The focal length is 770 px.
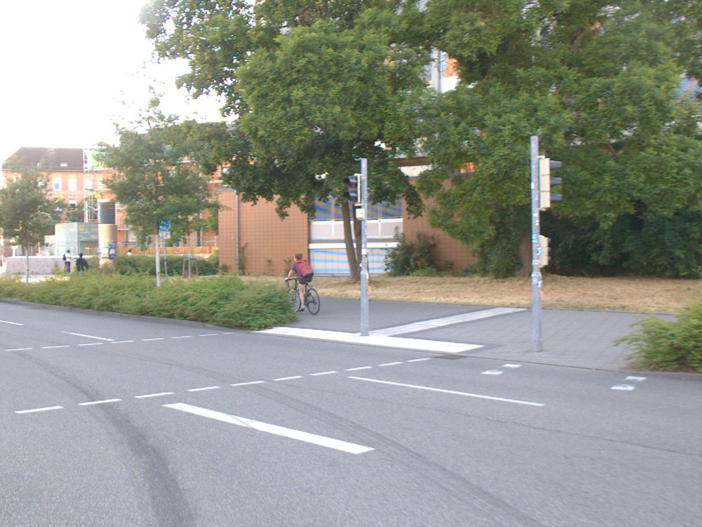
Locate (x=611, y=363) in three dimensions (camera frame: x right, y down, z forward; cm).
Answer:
(391, 143, 1172)

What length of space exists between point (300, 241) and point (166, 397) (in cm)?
3408

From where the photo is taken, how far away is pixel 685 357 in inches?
435

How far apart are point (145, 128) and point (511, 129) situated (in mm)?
10221

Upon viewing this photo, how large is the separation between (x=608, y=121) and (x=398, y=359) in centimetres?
1206

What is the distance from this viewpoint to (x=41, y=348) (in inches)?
560

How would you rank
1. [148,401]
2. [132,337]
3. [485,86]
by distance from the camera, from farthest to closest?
[485,86], [132,337], [148,401]

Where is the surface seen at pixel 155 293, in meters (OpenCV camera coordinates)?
(-5.72, 0.82, 22.48)

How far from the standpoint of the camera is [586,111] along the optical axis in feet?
71.1

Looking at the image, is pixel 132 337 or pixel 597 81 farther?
pixel 597 81

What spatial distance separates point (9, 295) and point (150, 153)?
13.9 metres

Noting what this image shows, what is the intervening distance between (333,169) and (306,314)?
204 inches

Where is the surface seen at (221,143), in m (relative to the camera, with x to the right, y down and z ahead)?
(-4.47, -3.93, 26.57)

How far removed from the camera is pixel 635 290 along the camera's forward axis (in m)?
22.1

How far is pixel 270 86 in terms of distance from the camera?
2174 centimetres

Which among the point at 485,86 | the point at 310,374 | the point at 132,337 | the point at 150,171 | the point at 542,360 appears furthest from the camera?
the point at 485,86

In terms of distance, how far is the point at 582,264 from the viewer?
31.9 meters

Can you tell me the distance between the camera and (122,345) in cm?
1478

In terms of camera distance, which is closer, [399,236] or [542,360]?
[542,360]

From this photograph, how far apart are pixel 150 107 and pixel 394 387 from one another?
14443 mm

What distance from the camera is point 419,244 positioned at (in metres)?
38.5

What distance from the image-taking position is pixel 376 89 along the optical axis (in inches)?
842
